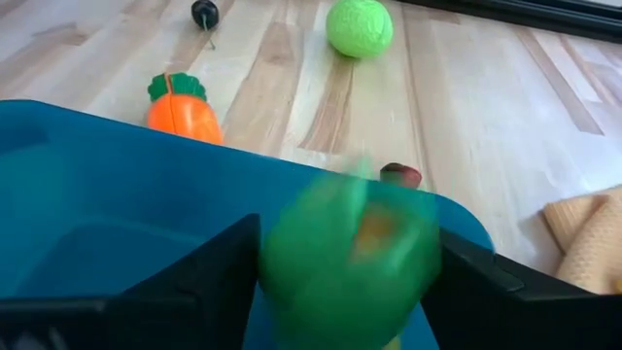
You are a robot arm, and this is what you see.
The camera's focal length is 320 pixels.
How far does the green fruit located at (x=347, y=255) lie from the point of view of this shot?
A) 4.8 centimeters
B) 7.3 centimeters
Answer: B)
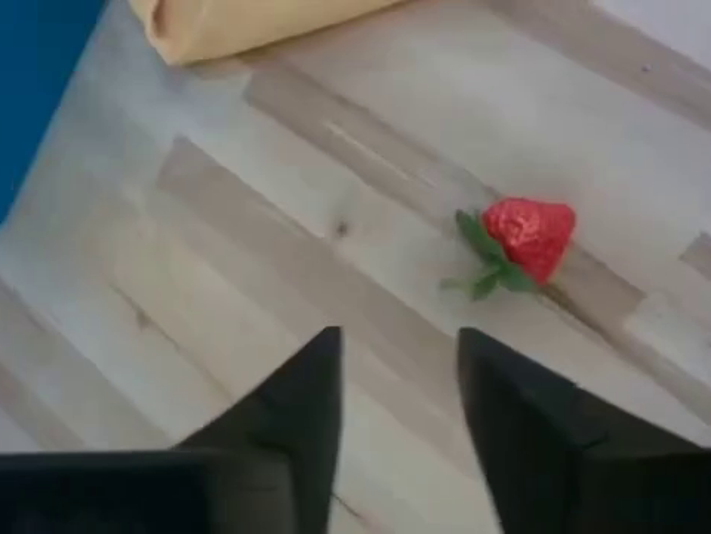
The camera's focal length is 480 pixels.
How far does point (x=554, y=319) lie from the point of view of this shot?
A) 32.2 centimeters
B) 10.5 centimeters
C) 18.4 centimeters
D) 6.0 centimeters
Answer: C)
